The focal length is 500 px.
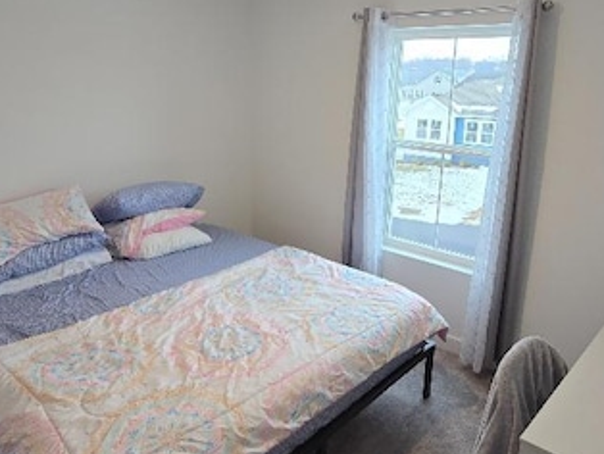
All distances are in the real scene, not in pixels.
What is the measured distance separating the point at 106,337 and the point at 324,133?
6.66 feet

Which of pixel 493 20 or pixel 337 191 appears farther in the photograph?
pixel 337 191

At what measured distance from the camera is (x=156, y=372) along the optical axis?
1861mm

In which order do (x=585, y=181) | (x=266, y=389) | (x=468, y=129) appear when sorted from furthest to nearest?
(x=468, y=129) → (x=585, y=181) → (x=266, y=389)

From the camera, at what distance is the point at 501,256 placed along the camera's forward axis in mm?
2682

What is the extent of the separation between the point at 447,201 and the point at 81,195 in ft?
7.32

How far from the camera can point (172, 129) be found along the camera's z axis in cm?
348

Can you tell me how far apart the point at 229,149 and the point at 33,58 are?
1.52m

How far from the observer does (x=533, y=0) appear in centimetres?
235

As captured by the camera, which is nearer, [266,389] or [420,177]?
[266,389]

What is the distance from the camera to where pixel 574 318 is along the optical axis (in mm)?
2632

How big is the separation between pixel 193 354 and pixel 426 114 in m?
2.03

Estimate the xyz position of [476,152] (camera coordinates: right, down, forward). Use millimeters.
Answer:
(1026, -445, 2903)

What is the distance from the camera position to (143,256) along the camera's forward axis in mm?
2929

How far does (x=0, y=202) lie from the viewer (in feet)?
8.99

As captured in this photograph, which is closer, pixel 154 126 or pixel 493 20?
pixel 493 20

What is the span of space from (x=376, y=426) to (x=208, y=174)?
2.18 metres

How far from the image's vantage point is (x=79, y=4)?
2.83 m

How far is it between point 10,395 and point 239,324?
873 mm

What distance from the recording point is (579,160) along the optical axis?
245 cm

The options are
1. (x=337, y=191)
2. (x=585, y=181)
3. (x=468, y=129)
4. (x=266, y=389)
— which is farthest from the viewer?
(x=337, y=191)

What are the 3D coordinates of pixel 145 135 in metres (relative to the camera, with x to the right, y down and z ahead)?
(-1.06, -0.63, 3.34)

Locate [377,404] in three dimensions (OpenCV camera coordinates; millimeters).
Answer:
(402, 929, 2671)
